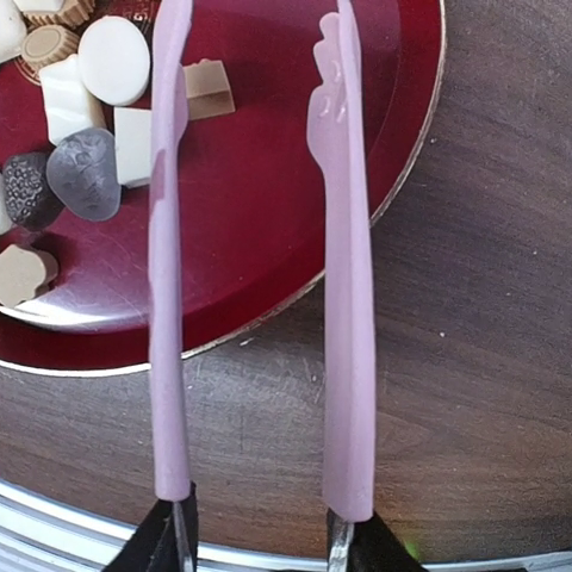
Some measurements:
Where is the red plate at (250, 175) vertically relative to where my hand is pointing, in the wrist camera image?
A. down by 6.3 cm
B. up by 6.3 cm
B
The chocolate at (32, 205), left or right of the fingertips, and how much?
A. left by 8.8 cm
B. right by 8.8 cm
A
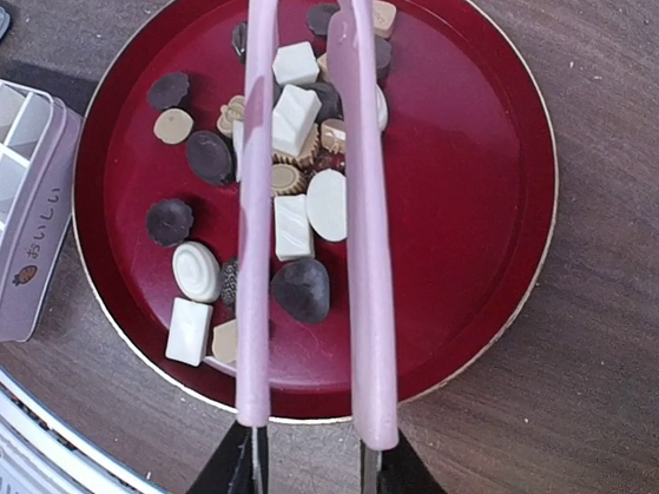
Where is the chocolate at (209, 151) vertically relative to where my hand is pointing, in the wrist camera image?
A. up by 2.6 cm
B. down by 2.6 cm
A
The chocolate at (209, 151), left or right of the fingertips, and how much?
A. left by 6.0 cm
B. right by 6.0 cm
A
